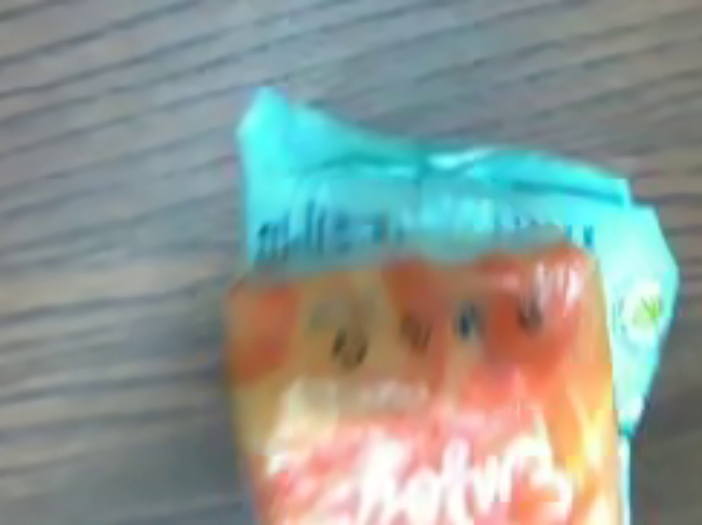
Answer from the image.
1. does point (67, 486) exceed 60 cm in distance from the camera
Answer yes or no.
no
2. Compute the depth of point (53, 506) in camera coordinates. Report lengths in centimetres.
Around 26.4 cm.
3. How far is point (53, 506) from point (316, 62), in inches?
Around 5.5 in.
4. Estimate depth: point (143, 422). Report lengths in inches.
It's 10.4 in away.
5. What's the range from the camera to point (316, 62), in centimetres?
The depth is 26.1 cm.
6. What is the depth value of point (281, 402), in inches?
Depth: 5.1 in.
